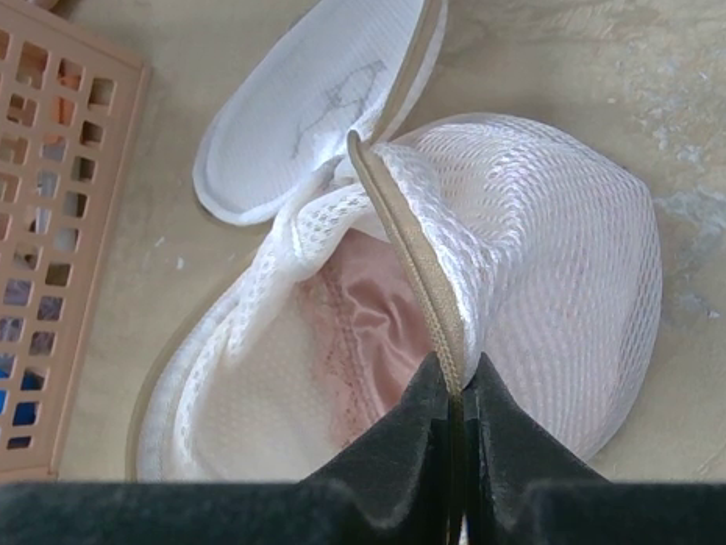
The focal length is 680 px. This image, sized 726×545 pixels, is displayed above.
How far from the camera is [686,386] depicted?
0.25 m

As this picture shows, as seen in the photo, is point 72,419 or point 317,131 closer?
point 317,131

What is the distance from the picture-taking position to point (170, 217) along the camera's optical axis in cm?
41.4

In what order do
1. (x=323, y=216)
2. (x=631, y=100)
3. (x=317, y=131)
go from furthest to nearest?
(x=317, y=131), (x=631, y=100), (x=323, y=216)

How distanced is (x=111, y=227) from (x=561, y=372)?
33.3 cm

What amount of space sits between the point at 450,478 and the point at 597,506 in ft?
0.18

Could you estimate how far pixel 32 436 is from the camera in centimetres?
42.0

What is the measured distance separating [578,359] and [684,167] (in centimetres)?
12.8

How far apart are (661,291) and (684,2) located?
12.6 centimetres

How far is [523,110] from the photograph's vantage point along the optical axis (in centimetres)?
30.5

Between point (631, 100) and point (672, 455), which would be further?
point (631, 100)

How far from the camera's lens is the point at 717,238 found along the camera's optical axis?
25.3cm

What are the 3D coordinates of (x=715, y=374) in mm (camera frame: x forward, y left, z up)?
(247, -138, -40)

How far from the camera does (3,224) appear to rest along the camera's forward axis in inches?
15.32

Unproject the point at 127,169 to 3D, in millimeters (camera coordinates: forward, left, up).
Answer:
(437, 141, 62)

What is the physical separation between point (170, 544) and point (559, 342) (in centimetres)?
15.7

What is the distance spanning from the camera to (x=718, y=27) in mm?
263

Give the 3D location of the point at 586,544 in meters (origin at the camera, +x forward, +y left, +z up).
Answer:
(0.030, -0.011, -0.013)

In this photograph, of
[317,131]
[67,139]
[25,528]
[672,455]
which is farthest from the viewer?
[67,139]

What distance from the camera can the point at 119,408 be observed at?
1.360 ft

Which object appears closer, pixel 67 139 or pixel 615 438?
pixel 615 438

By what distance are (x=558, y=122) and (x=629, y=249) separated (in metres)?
0.10

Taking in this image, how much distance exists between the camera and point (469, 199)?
0.567 ft
